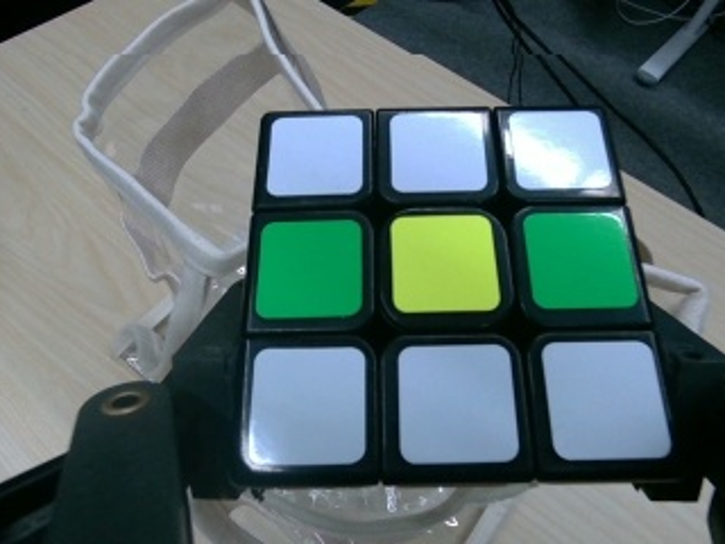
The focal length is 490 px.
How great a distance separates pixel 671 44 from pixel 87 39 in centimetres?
165.2

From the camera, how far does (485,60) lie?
4.853ft

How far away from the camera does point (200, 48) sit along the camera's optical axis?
18.53 inches

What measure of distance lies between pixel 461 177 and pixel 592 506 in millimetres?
295

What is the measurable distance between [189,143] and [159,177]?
2.4 centimetres

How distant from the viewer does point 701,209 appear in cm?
121.1

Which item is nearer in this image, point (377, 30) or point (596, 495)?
point (596, 495)

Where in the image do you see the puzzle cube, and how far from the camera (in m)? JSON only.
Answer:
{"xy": [447, 291], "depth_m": 0.070}

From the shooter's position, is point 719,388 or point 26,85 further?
point 26,85

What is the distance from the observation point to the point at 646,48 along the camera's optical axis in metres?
1.515

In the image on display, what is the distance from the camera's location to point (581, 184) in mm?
77

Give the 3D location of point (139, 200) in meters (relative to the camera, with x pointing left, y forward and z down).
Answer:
(0.080, 0.180, -0.026)

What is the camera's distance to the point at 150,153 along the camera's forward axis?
235 mm

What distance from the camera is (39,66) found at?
1.464 feet

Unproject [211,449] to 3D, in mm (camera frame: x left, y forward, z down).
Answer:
(21, 69, 25)

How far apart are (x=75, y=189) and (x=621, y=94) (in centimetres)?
148.8

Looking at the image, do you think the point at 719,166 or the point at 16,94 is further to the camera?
the point at 719,166

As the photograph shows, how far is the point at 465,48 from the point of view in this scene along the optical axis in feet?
4.909
